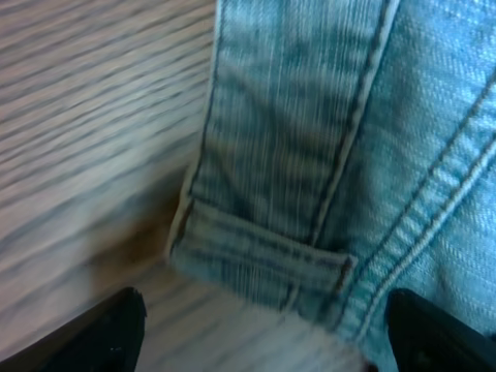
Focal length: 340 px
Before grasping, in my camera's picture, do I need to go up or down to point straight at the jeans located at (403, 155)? up
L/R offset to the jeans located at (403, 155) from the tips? right by 1.8 in
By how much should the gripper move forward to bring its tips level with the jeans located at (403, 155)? 1.4 in
